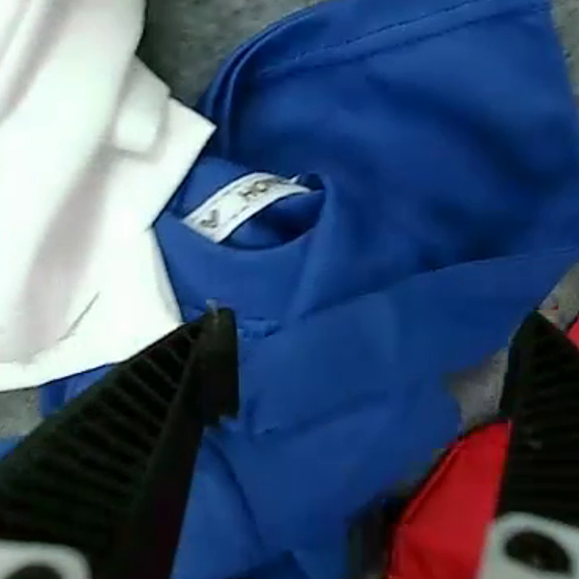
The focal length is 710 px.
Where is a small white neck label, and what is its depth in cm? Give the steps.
Position in the image: (247, 203)
Edges: (233, 183), (251, 216)
Apparent size = sqrt((251 - 233)**2 + (216 - 183)**2) = 38 px
Actual size ~ 1.0 cm
Depth = focal length * actual size / apparent size = 710 * 1.0 / 38 = 18.7 cm
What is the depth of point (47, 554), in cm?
7.3
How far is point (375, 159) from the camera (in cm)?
20.2
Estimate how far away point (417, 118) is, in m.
0.20
